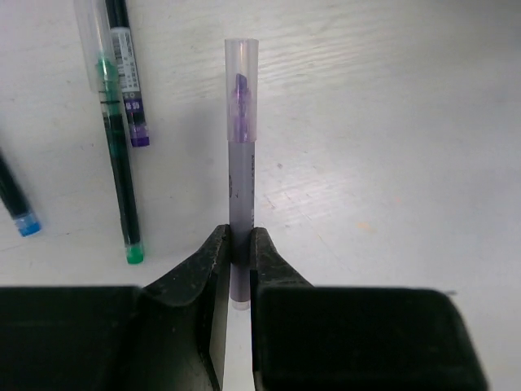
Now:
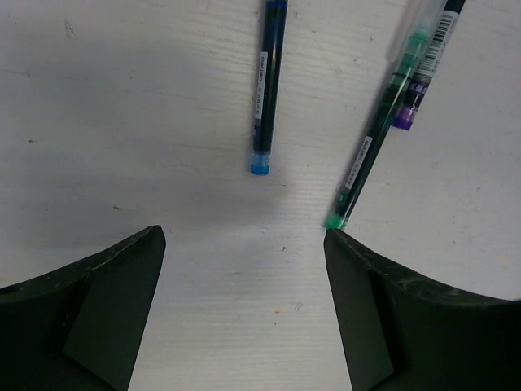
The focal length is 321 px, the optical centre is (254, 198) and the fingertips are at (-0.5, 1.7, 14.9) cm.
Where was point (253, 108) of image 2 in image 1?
out of view
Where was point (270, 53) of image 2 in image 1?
out of view
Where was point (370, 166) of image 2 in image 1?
[132, 190]
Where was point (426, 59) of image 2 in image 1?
[120, 78]
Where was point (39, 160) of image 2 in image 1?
out of view
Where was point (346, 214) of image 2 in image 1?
[139, 240]
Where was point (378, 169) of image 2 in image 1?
[151, 187]
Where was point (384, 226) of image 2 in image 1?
[193, 236]
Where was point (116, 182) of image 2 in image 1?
out of view
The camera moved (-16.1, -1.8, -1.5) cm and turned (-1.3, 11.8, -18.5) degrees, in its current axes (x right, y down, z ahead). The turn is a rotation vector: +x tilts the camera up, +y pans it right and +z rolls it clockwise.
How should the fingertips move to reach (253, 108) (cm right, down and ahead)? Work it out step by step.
Match in image 1: out of view, so can't triangulate
Depth ≈ 15.7 cm
Right of the camera = (x − centre x) × depth / focal length = (253 − 254) × 15.7 / 321 = 0.0 cm
Down from the camera = (y − centre y) × depth / focal length = (108 − 198) × 15.7 / 321 = -4.4 cm
Offset = (right, down, depth) − fingertips = (0.0, -4.4, 15.7) − (-0.5, 1.7, 14.9) = (0.5, -6.1, 0.8) cm
Would the fingertips close on that exact spot? no
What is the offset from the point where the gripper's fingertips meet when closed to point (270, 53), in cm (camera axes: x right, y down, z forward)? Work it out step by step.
Match in image 1: out of view, so can't triangulate
Depth ≈ 14.3 cm
Right of the camera = (x − centre x) × depth / focal length = (270 − 254) × 14.3 / 321 = 0.7 cm
Down from the camera = (y − centre y) × depth / focal length = (53 − 198) × 14.3 / 321 = -6.5 cm
Offset = (right, down, depth) − fingertips = (0.7, -6.5, 14.3) − (-0.5, 1.7, 14.9) = (1.2, -8.2, -0.6) cm
Would the fingertips close on that exact spot? no
